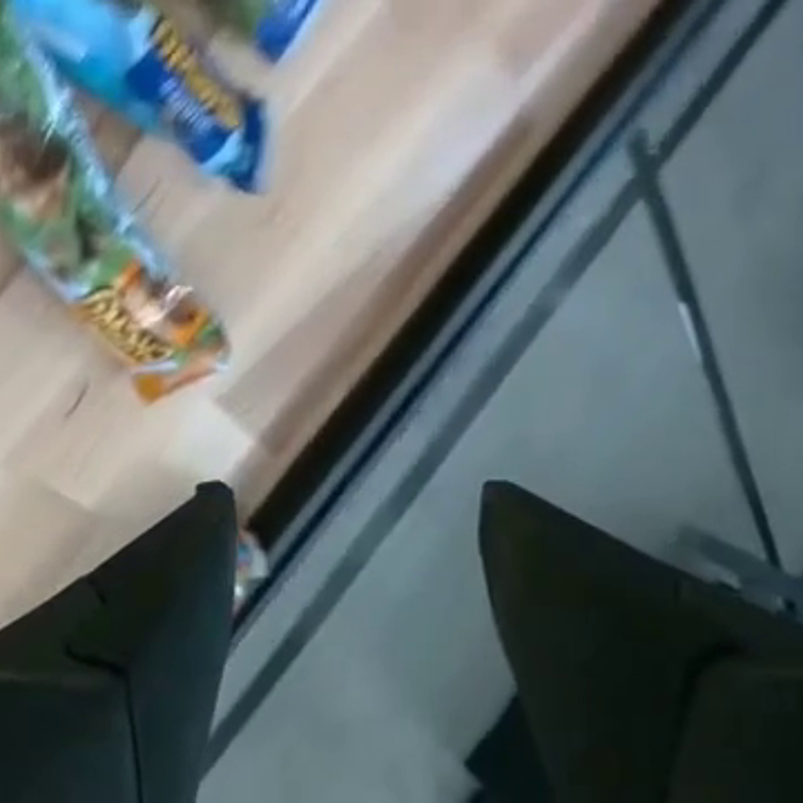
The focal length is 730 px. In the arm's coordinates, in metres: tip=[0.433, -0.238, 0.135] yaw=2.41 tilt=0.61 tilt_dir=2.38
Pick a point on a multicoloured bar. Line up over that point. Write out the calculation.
Multicoloured bar: pixel (79, 246)
Going straight down, the gripper lands at: (76, 322)
Error right in the image ≈ -0.001 m
Error up in the image ≈ 0.023 m
Image right, in the arm's axes = (cos(yaw), sin(yaw)) = (cos(2.41), sin(2.41)) = (-0.744, 0.668)
Image up, in the arm's axes = (-sin(yaw), cos(yaw)) = (-0.668, -0.744)
Move = error right × image right + error up × image up = -0.001 × (-0.744, 0.668) + 0.023 × (-0.668, -0.744) = (-0.015, -0.018) m
Target = tip + move = (0.433, -0.238) + (-0.015, -0.018) = (0.418, -0.256) m
Distance to move = √((-0.015)² + (-0.018)²) = 0.023 m
Lined up to begin with (within 0.02 m)? 0.023 ≥ 0.02, so no
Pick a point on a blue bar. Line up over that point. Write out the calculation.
Blue bar: pixel (161, 94)
Going straight down, the gripper lands at: (76, 322)
Error right in the image ≈ 0.022 m
Error up in the image ≈ 0.062 m
Image right, in the arm's axes = (cos(yaw), sin(yaw)) = (cos(2.41), sin(2.41)) = (-0.744, 0.668)
Image up, in the arm's axes = (-sin(yaw), cos(yaw)) = (-0.668, -0.744)
Move = error right × image right + error up × image up = 0.022 × (-0.744, 0.668) + 0.062 × (-0.668, -0.744) = (-0.058, -0.031) m
Target = tip + move = (0.433, -0.238) + (-0.058, -0.031) = (0.375, -0.269) m
Distance to move = √((-0.058)² + (-0.031)²) = 0.066 m
Lined up to begin with (within 0.02 m)? 0.066 ≥ 0.02, so no
